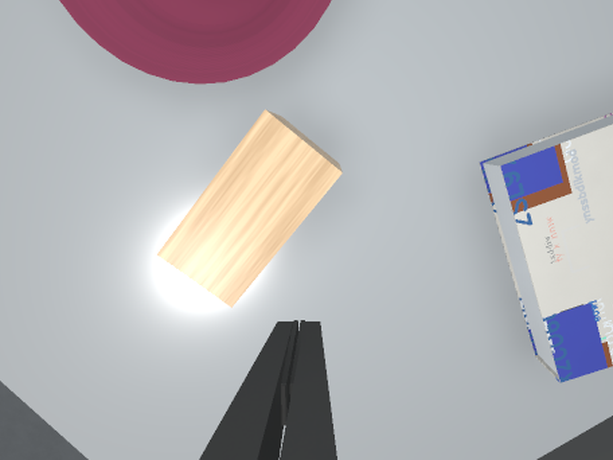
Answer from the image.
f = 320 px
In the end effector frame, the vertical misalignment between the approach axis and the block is 2.6 cm up.
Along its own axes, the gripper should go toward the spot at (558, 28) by 15.9 cm to the right and 13.2 cm up.
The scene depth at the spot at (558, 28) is 21.1 cm.
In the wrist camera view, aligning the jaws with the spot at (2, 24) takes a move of 20.4 cm to the left and 13.4 cm up.
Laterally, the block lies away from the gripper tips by 3.3 cm to the left.
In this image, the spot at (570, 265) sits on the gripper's right.
